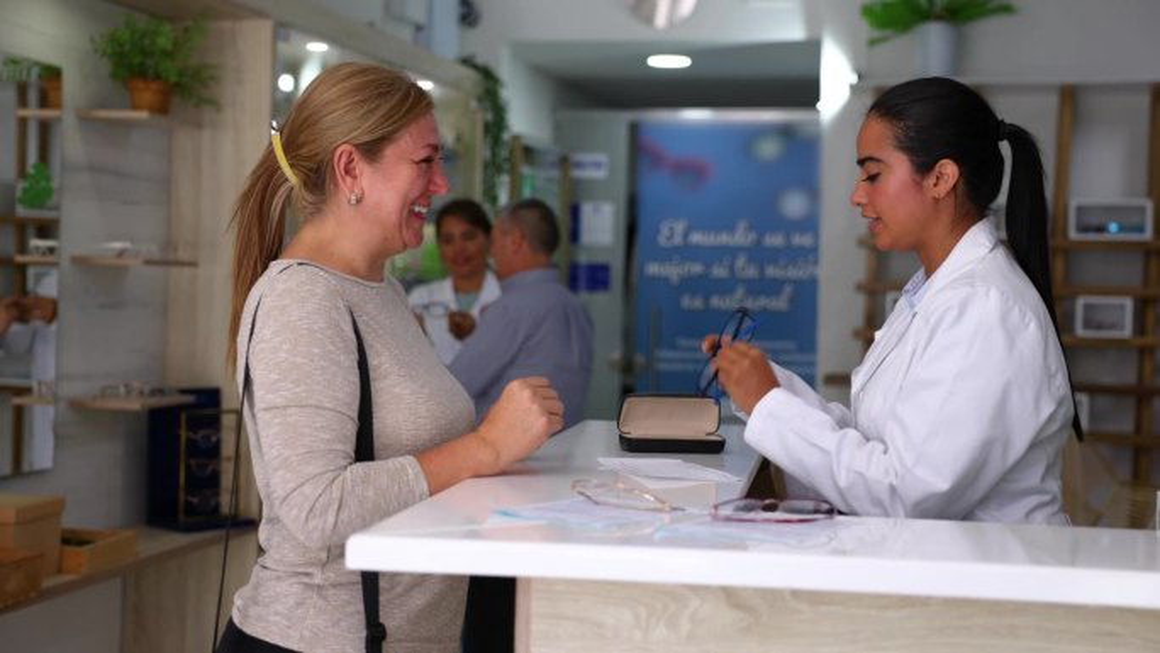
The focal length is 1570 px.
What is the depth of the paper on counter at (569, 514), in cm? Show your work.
Edge pixels: (494, 511), (670, 519)
Physical span ≈ 21.2 cm
Span in the image = sqrt((670 - 494)^2 + (519 - 511)^2) = 176 px
Distance from the camera = focal length * physical span / span in the image = 1570 * 21.2 / 176 = 189.1 cm
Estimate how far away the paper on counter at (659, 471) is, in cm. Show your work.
Edge pixels: (599, 465), (728, 472)
Physical span ≈ 20.0 cm
Span in the image = sqrt((728 - 599)^2 + (472 - 465)^2) = 129 px
Distance from the camera = focal length * physical span / span in the image = 1570 * 20.0 / 129 = 243.4 cm
